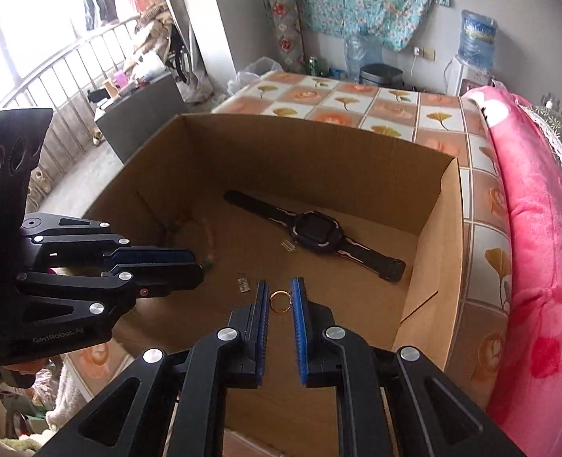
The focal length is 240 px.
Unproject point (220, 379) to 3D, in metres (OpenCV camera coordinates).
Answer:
(-0.018, 0.044, 0.060)

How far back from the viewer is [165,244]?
285 mm

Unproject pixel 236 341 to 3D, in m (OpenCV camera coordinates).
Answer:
(-0.015, 0.038, 0.074)

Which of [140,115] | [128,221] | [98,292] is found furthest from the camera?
[140,115]

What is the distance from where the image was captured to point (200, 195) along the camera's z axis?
1.063 feet

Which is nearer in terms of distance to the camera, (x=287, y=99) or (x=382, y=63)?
(x=287, y=99)

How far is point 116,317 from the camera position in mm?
87

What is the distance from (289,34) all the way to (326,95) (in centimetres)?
140.3

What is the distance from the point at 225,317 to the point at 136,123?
4.774ft

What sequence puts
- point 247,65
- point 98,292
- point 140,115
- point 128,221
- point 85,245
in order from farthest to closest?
point 247,65
point 140,115
point 128,221
point 85,245
point 98,292

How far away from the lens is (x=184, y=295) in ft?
0.789

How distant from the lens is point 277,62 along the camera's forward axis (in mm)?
1437

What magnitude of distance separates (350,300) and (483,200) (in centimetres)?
21.8

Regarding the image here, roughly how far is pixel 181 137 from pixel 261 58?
5.150ft

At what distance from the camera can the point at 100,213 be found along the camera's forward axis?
0.198 m

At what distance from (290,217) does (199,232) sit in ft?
0.368

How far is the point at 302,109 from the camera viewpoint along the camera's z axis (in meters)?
0.433

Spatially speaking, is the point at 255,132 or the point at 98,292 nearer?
the point at 98,292

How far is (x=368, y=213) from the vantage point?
0.828ft

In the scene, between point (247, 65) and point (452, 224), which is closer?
point (452, 224)

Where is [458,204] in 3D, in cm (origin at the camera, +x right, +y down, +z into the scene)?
(11.4, -1.6, 12.5)

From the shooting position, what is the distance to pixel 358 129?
183 mm

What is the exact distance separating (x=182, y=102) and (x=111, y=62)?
1.352 m
